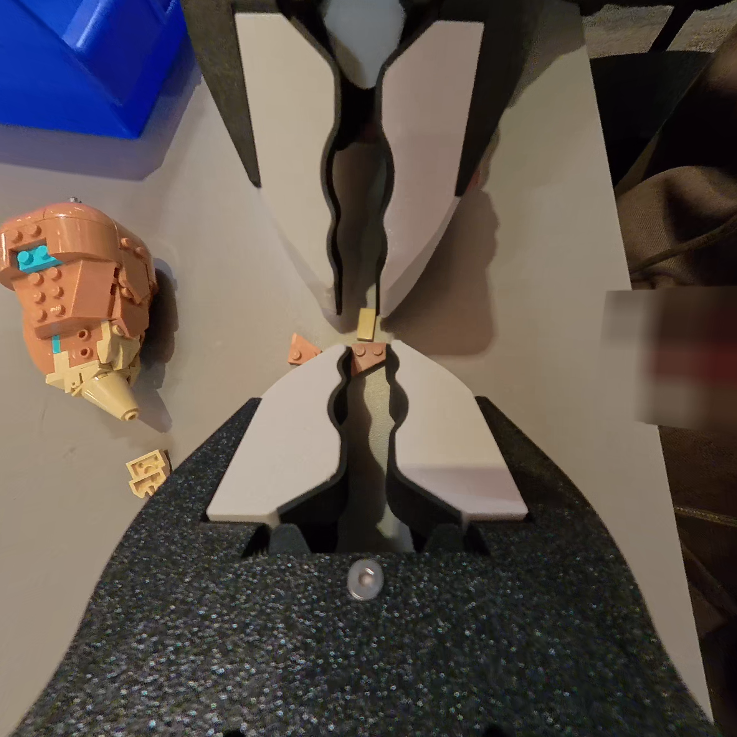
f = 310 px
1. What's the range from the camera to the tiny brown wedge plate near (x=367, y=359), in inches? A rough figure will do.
6
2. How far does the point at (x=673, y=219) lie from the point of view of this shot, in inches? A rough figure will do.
7
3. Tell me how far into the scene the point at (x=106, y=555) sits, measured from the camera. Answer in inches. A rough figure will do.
6
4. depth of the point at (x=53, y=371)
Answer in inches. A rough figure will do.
5
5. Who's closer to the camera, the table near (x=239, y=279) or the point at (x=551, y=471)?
point at (x=551, y=471)
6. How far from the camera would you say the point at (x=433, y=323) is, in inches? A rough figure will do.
6
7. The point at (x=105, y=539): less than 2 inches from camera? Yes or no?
no
